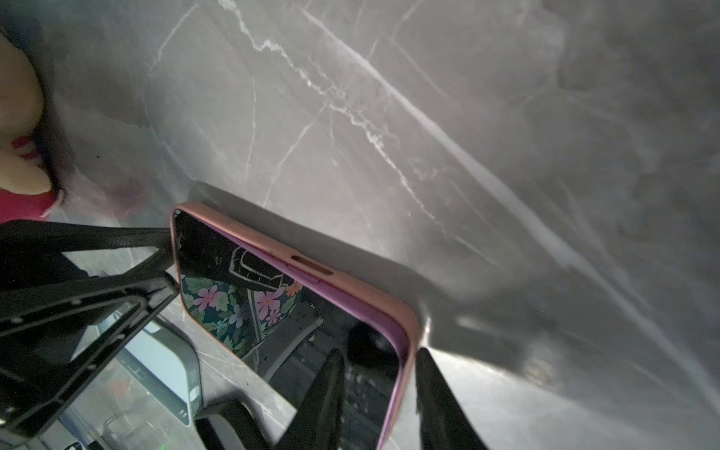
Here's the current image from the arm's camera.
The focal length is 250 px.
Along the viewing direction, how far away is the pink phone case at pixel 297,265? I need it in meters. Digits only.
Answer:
0.109
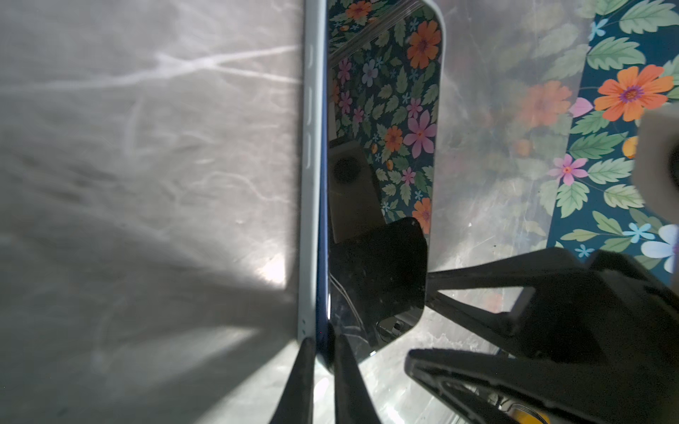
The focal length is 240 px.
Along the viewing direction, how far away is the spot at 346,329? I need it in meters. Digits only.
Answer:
0.102
